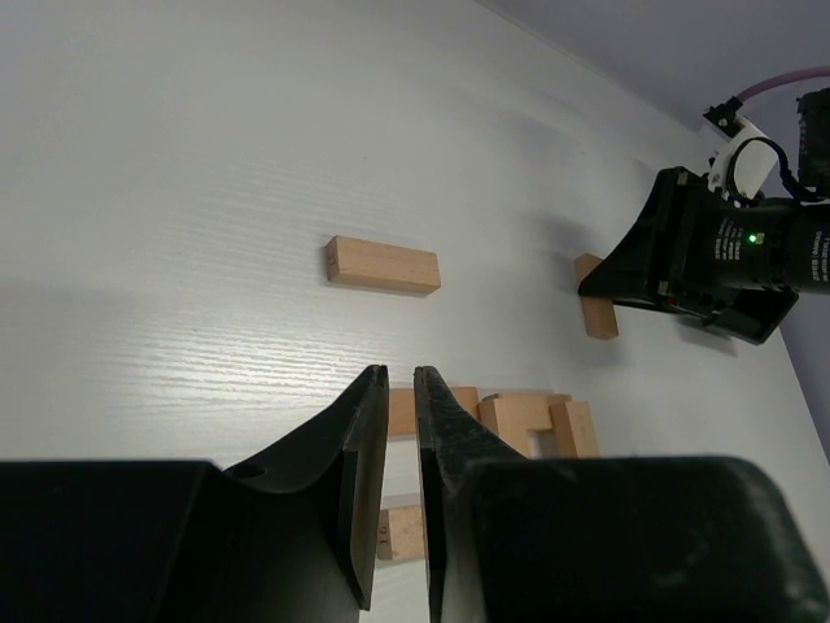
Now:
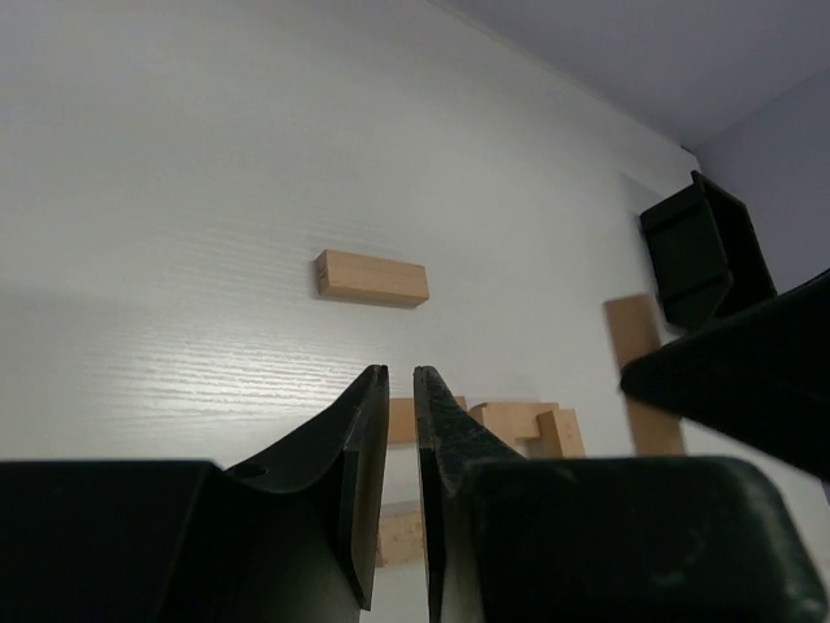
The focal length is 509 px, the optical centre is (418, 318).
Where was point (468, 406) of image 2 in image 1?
[479, 398]
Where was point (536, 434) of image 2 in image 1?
[548, 425]
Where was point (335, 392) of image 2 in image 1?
[343, 382]
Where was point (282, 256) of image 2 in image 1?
[291, 242]
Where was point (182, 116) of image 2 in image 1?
[189, 97]
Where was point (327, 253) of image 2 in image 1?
[337, 240]
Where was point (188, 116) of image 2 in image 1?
[195, 97]
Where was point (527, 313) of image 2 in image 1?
[539, 302]
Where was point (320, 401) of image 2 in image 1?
[329, 391]
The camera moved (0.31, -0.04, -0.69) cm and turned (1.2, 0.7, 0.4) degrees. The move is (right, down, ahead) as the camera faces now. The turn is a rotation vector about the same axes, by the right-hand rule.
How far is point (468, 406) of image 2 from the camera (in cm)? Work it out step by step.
Match in image 1: (479, 398)
Lens distortion: small
Without the rotation = (479, 398) rotated by (-1.2, -0.7, -0.4) degrees = (473, 408)
Shift in x = 473 - 468 = 5 px, too small to triangulate
Depth ~ 34.7 cm
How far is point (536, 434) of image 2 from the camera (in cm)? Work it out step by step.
Match in image 1: (548, 425)
Lens distortion: small
Without the rotation = (548, 425) rotated by (-1.2, -0.7, -0.4) degrees = (543, 435)
Shift in x = 543 - 536 = 7 px, too small to triangulate
Depth ~ 35.5 cm
